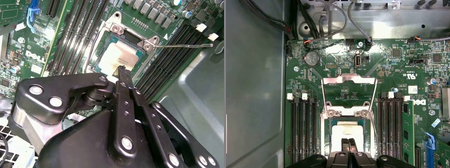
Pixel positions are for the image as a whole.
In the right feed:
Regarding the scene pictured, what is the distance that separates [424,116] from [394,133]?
0.05 metres

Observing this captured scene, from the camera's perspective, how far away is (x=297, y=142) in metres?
0.20

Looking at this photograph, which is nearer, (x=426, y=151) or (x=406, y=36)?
(x=426, y=151)

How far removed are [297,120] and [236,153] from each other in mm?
91

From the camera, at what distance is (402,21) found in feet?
0.71

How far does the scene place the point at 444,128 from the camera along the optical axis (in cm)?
19.4

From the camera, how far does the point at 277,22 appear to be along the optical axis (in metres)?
0.17

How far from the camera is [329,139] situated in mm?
197

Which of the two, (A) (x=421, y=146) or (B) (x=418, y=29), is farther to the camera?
(B) (x=418, y=29)

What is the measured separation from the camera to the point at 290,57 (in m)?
0.21

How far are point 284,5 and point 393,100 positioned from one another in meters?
0.21

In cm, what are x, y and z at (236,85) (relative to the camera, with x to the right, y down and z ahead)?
(-8.3, 0.0, 11.2)

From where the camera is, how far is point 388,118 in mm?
194

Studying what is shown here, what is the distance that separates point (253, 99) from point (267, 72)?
4.0 cm

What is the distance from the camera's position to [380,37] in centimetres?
21.6

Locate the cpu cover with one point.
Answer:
(348, 79)

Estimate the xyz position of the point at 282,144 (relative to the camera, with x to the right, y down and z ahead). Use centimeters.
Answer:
(-7.9, 8.5, 19.8)
